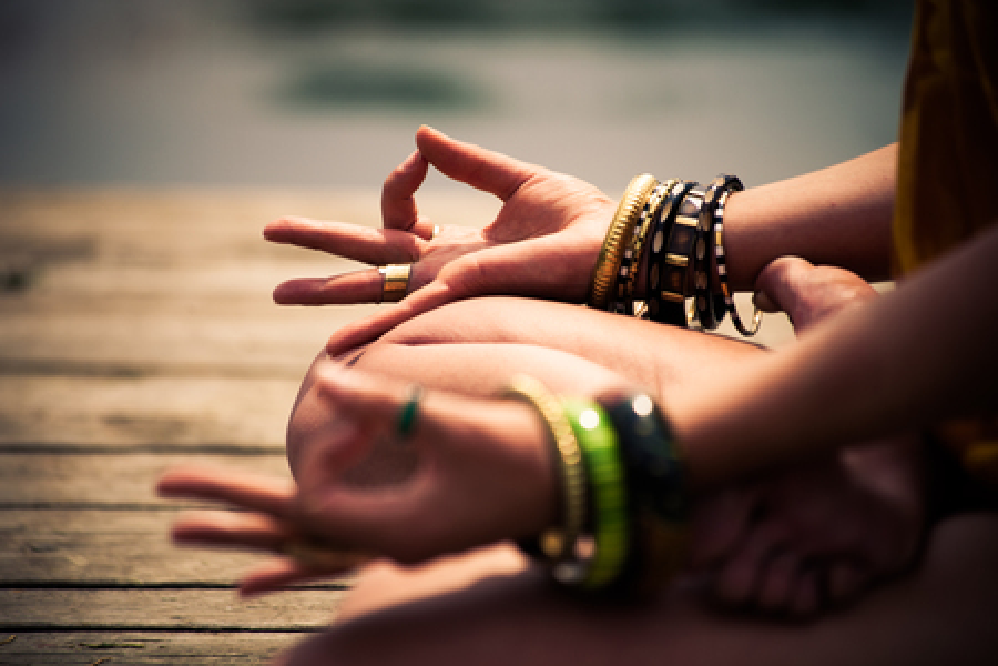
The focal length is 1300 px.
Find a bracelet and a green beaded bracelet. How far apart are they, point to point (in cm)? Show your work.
Bracelet: pixel (650, 493), depth ≈ 44.5 cm
Green beaded bracelet: pixel (602, 493), depth ≈ 44.4 cm
Difference in the image plane ≈ 1.7 cm
Depth difference = 44.5 - 44.4 = 0.1 cm
Straight-line distance = √(difference in the image plane² + depth difference²) = √(1.7² + 0.1²) = 1.7 cm
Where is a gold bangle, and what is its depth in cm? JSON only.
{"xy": [568, 471], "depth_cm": 44.5}
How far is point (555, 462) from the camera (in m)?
0.447
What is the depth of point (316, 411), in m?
0.663
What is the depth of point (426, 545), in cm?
44.5
